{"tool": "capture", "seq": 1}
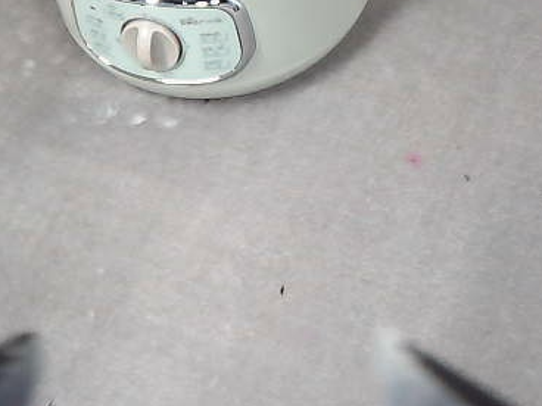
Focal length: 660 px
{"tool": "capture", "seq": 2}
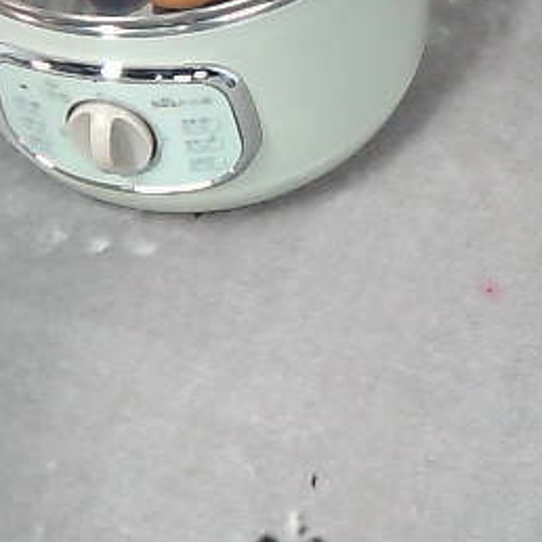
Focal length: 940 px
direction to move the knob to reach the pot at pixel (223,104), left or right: right
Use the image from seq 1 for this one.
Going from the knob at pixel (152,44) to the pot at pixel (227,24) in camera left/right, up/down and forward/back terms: 47 millimetres to the right, 10 millimetres up and 11 millimetres back.
